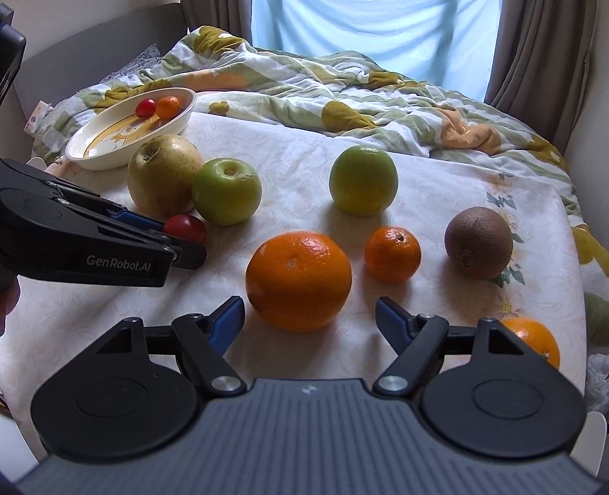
1. For this image, determine the depth of the large orange at (299, 273). Answer in cm.
13.3
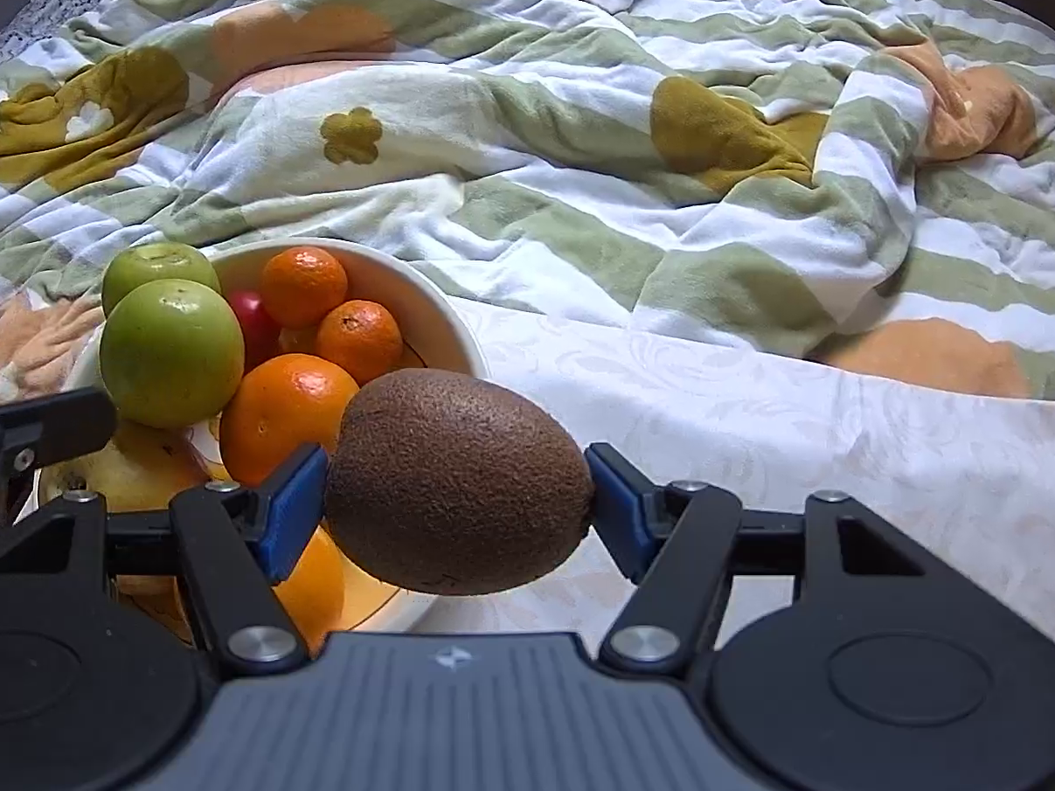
2. For this image, determine the depth of the bowl. Answer in cm.
24.9
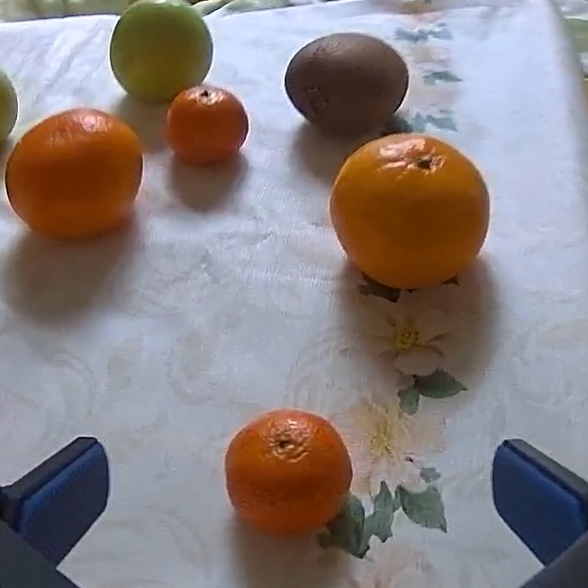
3. For this image, determine the depth of the kiwi at (344, 81). Answer in cm.
27.9
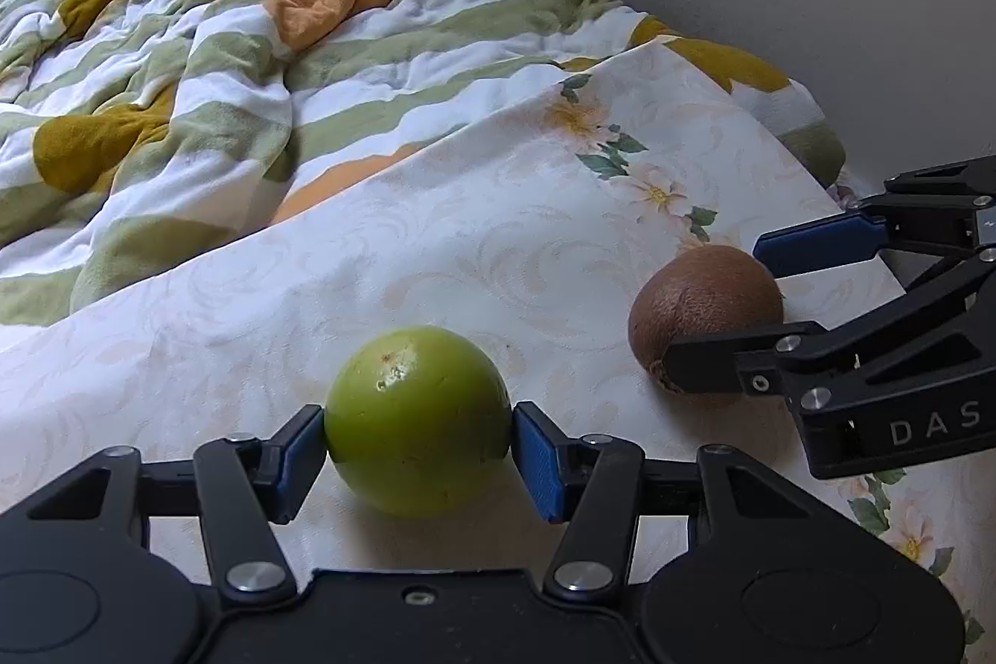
4. For this image, determine the depth of the brown kiwi. Answer in cm.
15.8
